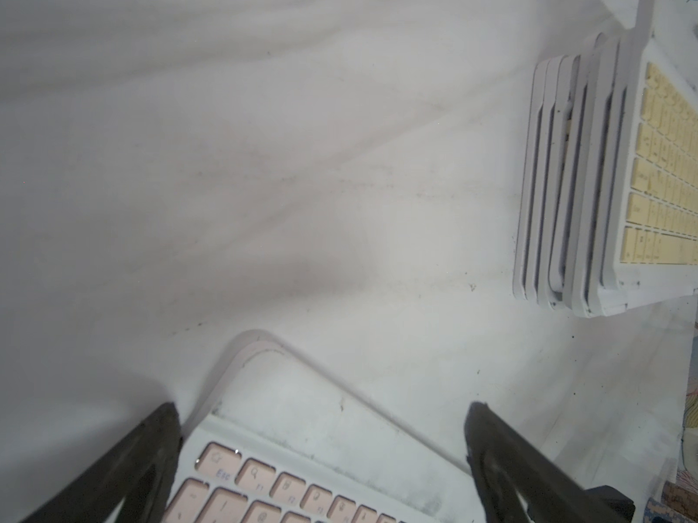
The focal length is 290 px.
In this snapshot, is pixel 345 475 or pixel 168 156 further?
pixel 345 475

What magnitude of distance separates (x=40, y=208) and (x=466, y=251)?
0.179 metres

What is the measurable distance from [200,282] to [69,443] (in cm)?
5.4

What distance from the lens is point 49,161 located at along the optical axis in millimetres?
69

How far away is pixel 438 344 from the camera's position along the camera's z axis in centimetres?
16.5

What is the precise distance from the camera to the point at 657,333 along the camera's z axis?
1.360 ft

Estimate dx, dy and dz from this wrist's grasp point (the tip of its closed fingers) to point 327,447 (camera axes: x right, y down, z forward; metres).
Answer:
(-0.001, 0.028, 0.033)

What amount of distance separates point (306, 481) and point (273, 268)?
86mm

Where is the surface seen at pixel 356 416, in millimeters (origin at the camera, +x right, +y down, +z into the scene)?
(3, 67, 137)

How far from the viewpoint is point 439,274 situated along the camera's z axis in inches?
6.34

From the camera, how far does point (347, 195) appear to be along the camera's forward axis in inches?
4.81

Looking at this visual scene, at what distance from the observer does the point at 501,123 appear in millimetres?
177

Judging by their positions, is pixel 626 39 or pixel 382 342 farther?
pixel 626 39

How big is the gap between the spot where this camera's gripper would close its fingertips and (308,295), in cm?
4.2

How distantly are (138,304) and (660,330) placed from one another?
0.579 m

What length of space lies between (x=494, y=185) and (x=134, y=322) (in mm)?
187

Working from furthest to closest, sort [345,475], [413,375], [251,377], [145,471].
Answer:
[413,375] > [345,475] > [251,377] > [145,471]

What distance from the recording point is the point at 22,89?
6.5 centimetres

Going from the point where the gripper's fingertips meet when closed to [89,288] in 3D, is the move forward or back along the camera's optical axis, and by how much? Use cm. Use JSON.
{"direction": "back", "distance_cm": 1.9}

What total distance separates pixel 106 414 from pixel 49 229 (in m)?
0.053

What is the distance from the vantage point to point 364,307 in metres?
0.134

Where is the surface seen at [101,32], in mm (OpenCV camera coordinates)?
(-67, -58, 72)

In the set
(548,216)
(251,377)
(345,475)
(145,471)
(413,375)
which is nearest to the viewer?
(145,471)

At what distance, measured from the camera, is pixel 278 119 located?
0.103m

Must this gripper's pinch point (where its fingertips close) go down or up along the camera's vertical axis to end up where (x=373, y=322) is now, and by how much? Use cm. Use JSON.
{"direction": "up", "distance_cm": 2.2}

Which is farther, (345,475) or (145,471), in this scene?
(345,475)

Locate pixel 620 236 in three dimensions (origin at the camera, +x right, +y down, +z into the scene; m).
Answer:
(0.143, -0.013, 0.168)
